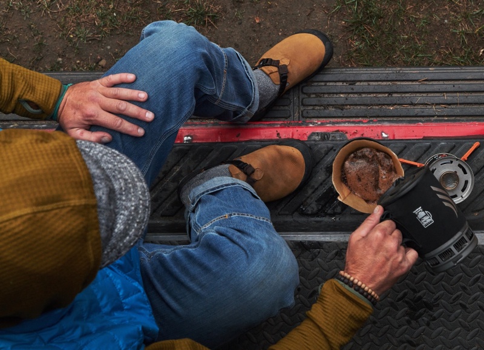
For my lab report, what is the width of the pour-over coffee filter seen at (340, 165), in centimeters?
13.3 cm
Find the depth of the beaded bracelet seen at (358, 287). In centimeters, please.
101.3 cm
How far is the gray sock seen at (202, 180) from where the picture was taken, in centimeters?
121.0 cm
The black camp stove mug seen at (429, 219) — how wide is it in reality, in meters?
0.103 m
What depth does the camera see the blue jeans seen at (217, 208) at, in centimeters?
111.2 cm
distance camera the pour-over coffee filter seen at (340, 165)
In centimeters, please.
121.0 cm
